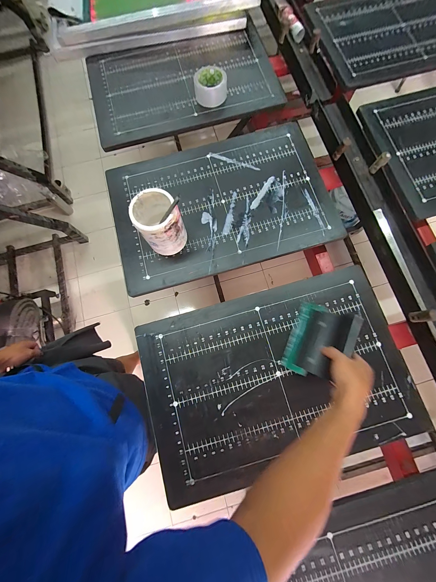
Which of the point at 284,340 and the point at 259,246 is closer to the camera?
the point at 284,340

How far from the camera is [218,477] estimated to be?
466mm

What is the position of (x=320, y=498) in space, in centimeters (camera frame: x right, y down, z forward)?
(12.7, 25.8, 26.5)

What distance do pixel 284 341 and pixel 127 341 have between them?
46.82 inches

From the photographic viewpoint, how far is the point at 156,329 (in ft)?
1.755

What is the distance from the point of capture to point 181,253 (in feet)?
1.877

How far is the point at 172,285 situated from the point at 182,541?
1.469ft

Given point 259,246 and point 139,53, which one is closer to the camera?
point 259,246

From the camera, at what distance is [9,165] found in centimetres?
134.6

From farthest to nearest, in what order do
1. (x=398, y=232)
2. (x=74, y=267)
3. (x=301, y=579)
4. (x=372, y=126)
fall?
(x=74, y=267), (x=372, y=126), (x=398, y=232), (x=301, y=579)

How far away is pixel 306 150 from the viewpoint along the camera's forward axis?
2.123 feet

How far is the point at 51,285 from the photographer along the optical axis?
1.536 metres

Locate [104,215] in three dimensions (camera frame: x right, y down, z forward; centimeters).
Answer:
(-95.6, -63.2, 179.6)

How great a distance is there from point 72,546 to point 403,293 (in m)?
0.753

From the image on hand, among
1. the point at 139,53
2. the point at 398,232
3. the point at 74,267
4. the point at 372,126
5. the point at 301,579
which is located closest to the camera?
the point at 301,579

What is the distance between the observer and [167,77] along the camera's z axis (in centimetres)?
71.7

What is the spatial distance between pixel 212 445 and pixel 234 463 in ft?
0.196

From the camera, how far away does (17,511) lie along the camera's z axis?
0.621 feet

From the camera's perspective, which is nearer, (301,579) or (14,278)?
(301,579)

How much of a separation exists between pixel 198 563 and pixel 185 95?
1.022 metres

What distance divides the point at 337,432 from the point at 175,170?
2.342ft

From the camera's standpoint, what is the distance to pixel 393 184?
0.603 metres

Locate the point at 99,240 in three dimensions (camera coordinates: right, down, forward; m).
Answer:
(-0.887, -0.379, 1.592)
